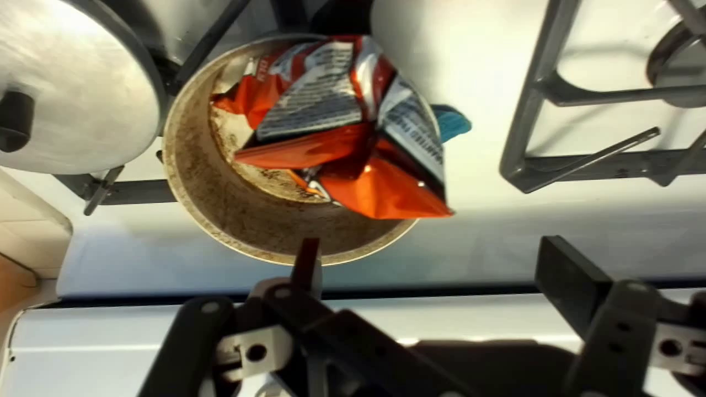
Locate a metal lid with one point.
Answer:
[78, 82]

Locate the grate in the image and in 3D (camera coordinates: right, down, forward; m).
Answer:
(144, 191), at (-0.209, -0.010, 0.400)

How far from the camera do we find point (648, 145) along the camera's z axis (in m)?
0.361

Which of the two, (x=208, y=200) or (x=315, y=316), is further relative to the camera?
(x=208, y=200)

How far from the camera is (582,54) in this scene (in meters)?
0.283

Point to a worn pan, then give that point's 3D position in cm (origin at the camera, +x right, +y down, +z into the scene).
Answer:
(190,143), at (-10.3, -3.6, 25.3)

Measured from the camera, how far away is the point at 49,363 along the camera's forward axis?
0.351 meters

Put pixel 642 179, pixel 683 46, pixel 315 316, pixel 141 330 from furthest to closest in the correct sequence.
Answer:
pixel 642 179 → pixel 141 330 → pixel 683 46 → pixel 315 316

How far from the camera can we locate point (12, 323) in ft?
1.200

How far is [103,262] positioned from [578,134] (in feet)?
1.581

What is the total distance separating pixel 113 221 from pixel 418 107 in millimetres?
386

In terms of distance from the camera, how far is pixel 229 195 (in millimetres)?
296

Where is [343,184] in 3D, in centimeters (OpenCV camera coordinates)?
(-0.6, -0.8, 18.7)

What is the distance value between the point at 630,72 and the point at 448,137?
13.6cm

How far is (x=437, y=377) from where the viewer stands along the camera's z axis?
74 mm

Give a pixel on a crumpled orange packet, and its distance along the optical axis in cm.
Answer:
(353, 138), 18.6 cm

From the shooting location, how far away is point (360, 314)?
1.110ft

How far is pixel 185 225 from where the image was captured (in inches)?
17.19

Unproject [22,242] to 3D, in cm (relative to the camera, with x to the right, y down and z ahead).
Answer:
(-38.1, 4.7, 46.3)

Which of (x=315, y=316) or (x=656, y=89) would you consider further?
(x=656, y=89)

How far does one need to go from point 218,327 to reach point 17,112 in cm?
21.9
